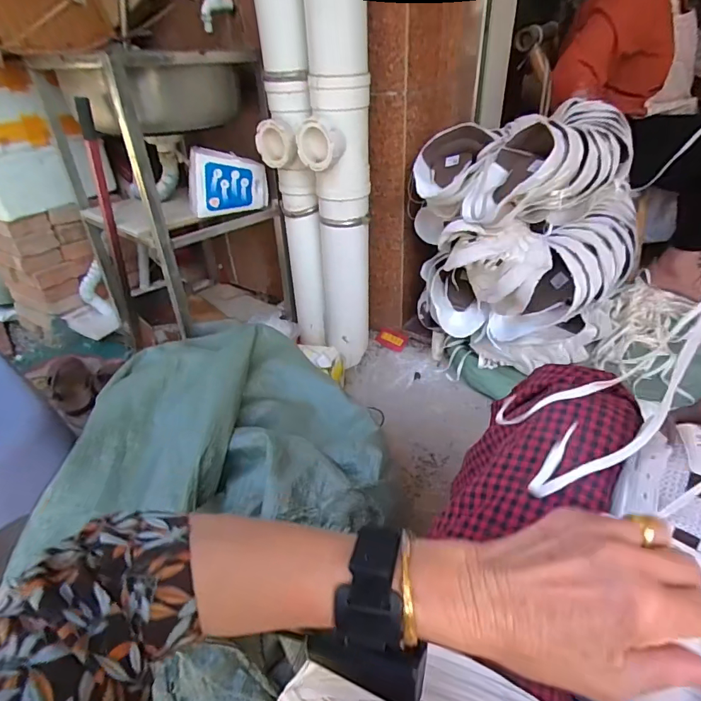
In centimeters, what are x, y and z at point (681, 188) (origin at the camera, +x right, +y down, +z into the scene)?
(87.1, -42.8, 115.7)

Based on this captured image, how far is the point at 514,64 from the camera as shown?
115.8cm

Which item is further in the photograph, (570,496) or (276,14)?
(276,14)

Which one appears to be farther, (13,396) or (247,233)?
(247,233)

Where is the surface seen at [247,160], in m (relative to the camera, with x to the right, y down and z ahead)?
(-0.235, -0.433, 1.001)

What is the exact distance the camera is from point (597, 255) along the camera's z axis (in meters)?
0.784

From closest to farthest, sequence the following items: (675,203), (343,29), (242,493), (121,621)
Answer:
(121,621) → (242,493) → (343,29) → (675,203)

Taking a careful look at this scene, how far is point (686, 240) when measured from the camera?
3.887 feet

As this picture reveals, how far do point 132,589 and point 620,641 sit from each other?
0.238 m

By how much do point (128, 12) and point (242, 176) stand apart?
21.67 inches

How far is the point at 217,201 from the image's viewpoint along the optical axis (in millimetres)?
1018

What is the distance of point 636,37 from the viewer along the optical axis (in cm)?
100.4

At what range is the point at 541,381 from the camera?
0.454 metres

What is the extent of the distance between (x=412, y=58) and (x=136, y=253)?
99.6 centimetres

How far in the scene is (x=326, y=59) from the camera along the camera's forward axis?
786 mm

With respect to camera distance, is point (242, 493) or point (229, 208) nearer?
point (242, 493)

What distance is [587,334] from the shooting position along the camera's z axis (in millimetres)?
1012

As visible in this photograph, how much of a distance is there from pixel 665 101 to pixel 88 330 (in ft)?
5.425

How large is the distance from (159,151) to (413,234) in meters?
0.642

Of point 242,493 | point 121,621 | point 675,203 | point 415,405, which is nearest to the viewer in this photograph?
point 121,621

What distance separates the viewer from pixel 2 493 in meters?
0.757

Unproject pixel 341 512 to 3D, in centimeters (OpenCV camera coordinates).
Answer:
(-1.1, 19.6, 53.1)

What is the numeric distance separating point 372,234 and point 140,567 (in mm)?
931
